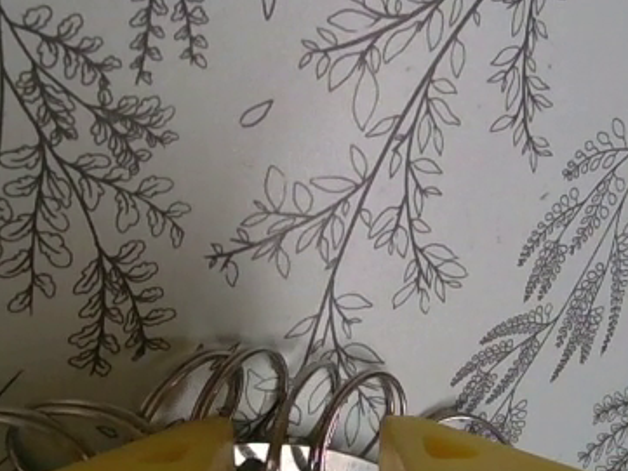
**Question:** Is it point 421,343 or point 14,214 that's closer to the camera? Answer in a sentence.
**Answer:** Point 14,214 is closest.

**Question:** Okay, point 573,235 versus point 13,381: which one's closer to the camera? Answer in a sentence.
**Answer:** Point 13,381 is closest.

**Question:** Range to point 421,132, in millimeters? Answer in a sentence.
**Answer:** It's roughly 110mm from the lens.

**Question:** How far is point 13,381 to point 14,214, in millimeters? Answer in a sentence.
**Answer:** That's roughly 24mm.

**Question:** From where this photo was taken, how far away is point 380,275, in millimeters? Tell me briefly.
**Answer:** 114mm from the camera.

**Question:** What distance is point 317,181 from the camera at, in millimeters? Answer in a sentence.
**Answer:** Point 317,181 sits about 104mm away.

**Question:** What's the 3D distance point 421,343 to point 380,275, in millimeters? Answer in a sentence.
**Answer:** They're about 17mm apart.

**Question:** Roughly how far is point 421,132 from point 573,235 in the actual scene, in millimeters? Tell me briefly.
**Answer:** Approximately 43mm.

